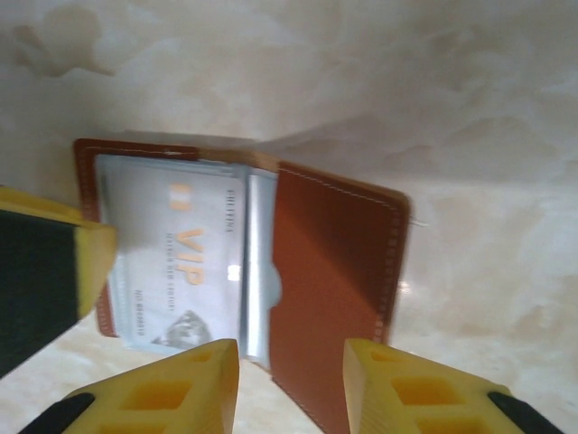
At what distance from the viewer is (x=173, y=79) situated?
146 mm

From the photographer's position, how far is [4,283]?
0.102 meters

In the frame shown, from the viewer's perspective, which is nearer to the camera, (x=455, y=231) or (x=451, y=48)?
(x=451, y=48)

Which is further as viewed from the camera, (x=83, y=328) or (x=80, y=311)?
(x=83, y=328)

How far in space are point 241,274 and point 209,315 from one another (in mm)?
26

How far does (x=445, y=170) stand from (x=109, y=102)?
145mm

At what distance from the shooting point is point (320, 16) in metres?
0.132

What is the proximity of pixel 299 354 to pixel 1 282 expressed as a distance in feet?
0.372

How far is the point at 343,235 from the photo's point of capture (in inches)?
5.47

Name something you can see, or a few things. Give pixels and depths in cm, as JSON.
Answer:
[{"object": "card holder", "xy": [334, 271], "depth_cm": 14.2}, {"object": "credit card", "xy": [181, 262], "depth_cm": 15.5}]

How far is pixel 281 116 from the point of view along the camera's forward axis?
14.5 cm

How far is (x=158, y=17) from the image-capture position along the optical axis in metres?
0.139

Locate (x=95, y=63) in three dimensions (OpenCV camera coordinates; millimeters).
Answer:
(-82, -66, 148)

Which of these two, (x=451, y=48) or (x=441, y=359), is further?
(x=441, y=359)

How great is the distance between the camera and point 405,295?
6.42 inches

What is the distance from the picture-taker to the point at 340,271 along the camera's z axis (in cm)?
14.1

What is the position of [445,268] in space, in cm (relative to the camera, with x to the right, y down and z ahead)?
(6.9, 2.1, 15.6)

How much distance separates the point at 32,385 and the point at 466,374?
252 mm
